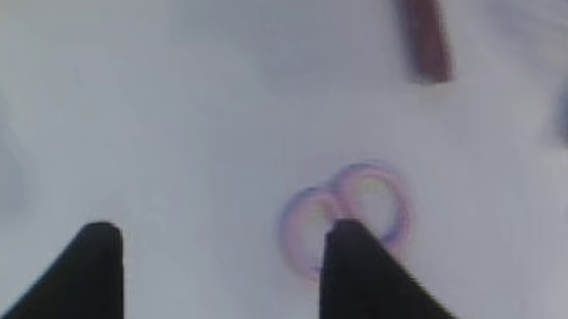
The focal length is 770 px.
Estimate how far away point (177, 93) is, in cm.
29.5
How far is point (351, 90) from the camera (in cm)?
30.9
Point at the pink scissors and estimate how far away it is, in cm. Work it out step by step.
Position in the image: (315, 208)
Edge pixels: (280, 241), (407, 195)
Apparent size = sqrt((407 - 280)**2 + (241 - 195)**2) = 135 px
Actual size ~ 5.4 cm
Depth = focal length * actual size / apparent size = 770 * 5.4 / 135 = 30.8 cm
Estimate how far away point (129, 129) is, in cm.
28.9
